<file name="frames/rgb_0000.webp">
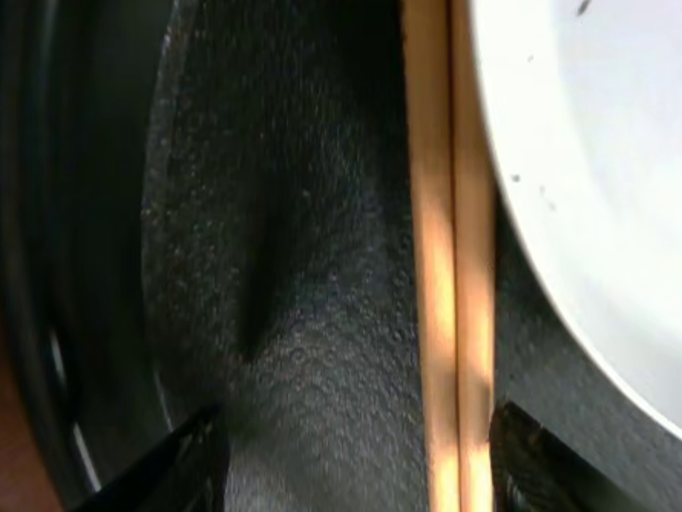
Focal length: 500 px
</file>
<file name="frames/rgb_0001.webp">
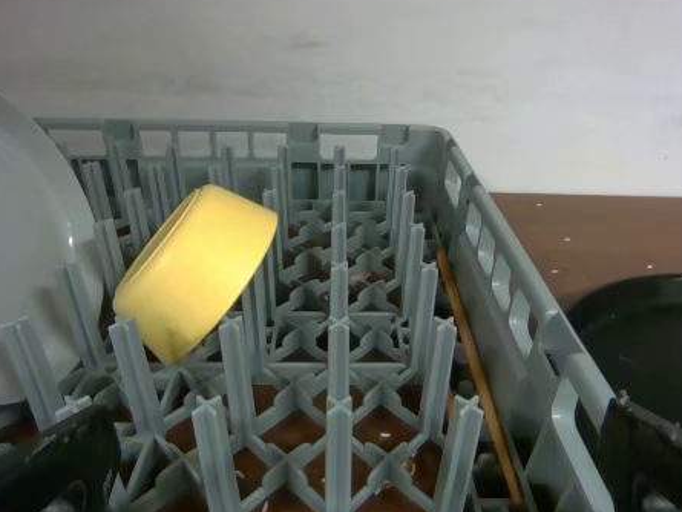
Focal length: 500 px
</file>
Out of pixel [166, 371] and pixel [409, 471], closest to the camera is pixel [409, 471].
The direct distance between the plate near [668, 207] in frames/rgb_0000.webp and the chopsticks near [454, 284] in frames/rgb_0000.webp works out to 4.1 cm.
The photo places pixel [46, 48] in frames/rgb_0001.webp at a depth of 56.5 cm.
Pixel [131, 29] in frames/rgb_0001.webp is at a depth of 55.2 cm.
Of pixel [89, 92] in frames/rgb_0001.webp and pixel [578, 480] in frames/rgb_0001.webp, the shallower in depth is pixel [578, 480] in frames/rgb_0001.webp.
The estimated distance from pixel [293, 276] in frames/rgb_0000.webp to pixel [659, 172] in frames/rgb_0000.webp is 7.1 cm.
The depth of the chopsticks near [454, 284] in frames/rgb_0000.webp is 9.3 cm.
